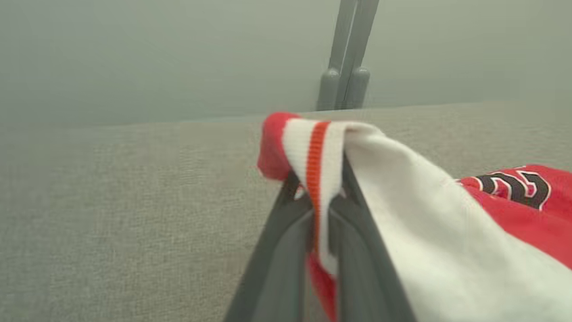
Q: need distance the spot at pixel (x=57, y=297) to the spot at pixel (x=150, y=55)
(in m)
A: 0.456
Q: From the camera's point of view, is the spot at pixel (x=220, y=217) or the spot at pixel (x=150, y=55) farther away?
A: spot at pixel (x=150, y=55)
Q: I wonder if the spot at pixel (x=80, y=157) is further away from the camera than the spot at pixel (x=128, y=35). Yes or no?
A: No.
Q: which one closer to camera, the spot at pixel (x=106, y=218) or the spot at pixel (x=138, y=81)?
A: spot at pixel (x=106, y=218)
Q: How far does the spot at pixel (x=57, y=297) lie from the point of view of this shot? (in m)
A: 0.219
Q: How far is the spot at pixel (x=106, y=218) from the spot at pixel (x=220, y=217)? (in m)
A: 0.085
